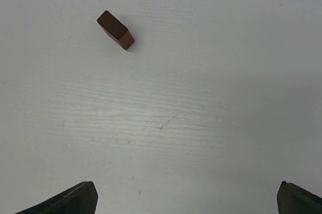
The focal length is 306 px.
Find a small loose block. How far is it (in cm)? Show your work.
Pixel: (115, 29)
Endpoints: (101, 14), (131, 44)
Size in pixels = sqrt((131 - 101)**2 + (44 - 14)**2) = 42 px
True size ~ 3.8 cm
Depth = focal length * true size / size in pixels = 306 * 3.8 / 42 = 27.7 cm
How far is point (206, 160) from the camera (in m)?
0.301
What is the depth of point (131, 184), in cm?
30.5
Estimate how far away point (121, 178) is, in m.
0.306
